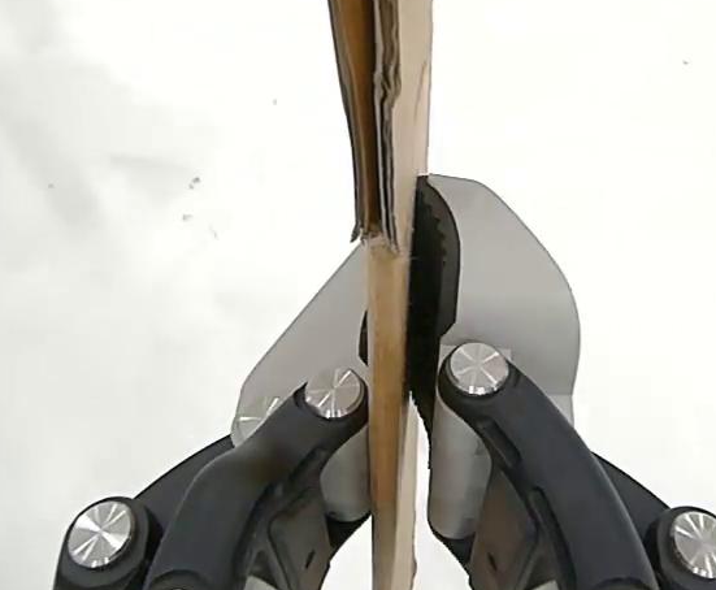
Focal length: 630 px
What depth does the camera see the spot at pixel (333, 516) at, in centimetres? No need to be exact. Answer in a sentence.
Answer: Seen from the camera, the spot at pixel (333, 516) lies at a depth of 9 centimetres.
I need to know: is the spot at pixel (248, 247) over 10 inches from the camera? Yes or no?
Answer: Yes
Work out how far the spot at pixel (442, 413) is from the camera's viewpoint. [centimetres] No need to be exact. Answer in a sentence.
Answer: The camera sees the spot at pixel (442, 413) at a depth of 9 centimetres.
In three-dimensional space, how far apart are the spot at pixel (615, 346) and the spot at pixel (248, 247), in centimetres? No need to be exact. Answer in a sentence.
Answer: distance from the spot at pixel (615, 346) to the spot at pixel (248, 247) is roughly 19 centimetres
